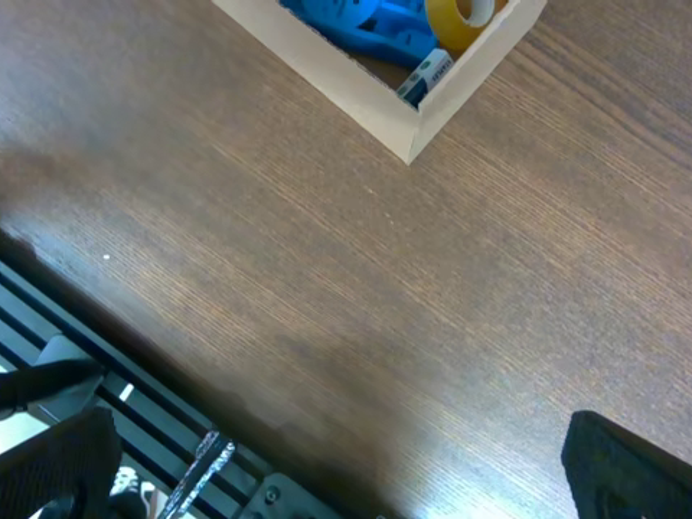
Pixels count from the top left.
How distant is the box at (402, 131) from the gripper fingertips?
0.212 m

